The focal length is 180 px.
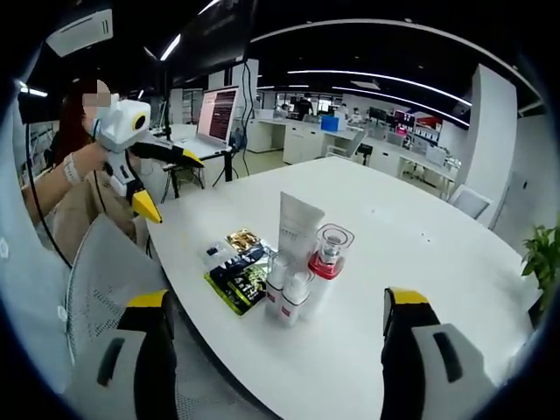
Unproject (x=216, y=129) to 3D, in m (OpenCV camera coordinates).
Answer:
(-0.246, -0.325, 0.659)

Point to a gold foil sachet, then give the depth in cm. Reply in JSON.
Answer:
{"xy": [241, 241], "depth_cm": 41.5}

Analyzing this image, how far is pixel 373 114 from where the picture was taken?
158.30 inches

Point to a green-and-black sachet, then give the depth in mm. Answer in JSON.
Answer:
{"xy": [238, 282], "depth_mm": 311}

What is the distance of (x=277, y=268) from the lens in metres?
0.21

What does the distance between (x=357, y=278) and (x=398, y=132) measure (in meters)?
4.72

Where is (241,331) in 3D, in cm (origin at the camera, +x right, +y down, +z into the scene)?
(-5.5, 18.4, 23.3)

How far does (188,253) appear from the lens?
365 mm

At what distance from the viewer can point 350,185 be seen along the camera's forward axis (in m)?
0.77

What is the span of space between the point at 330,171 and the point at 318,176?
108 mm

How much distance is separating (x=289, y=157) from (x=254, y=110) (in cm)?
144.0

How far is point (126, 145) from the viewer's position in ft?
0.61

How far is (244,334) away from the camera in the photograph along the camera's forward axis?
0.23m

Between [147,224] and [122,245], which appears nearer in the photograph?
[122,245]

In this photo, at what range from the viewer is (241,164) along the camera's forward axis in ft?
10.00

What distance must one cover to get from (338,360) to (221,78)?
16.567 ft

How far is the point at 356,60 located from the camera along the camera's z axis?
296.7cm

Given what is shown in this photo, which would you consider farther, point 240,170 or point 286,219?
point 240,170

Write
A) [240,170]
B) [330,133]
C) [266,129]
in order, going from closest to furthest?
1. [330,133]
2. [240,170]
3. [266,129]
